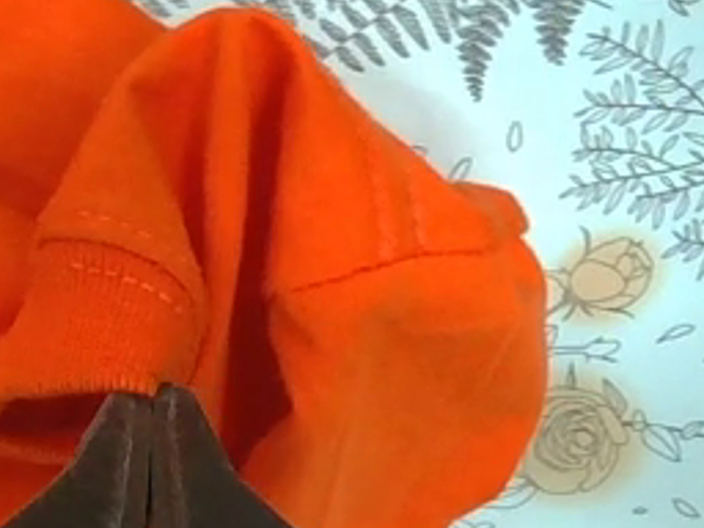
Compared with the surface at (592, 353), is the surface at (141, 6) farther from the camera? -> nope
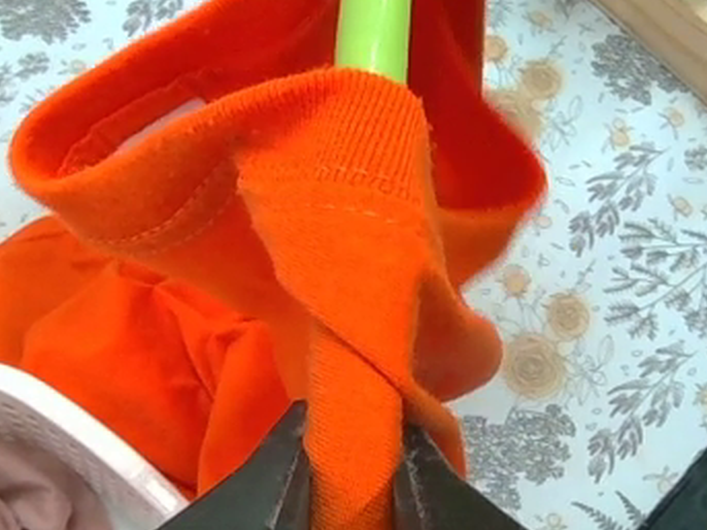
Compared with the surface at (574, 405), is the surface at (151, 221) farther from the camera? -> nope
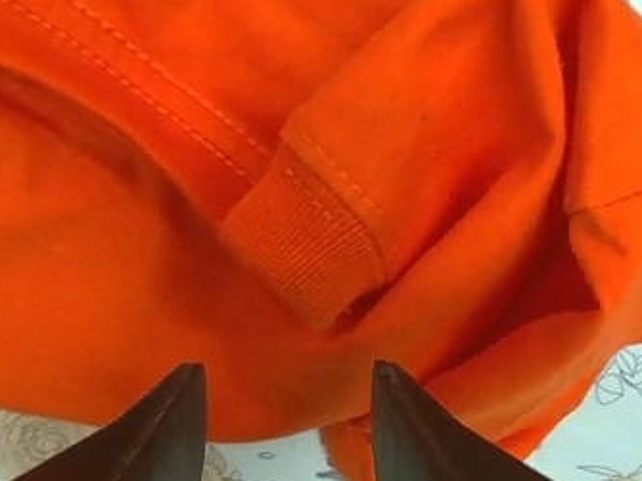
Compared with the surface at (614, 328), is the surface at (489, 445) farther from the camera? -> nope
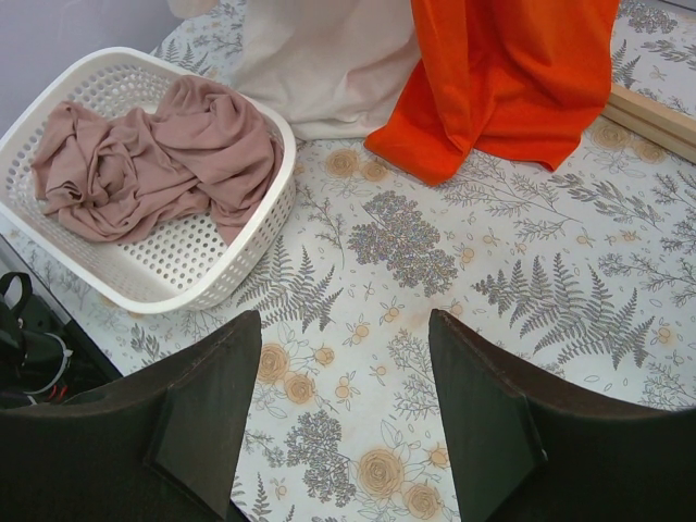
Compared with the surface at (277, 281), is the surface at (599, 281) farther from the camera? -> nope
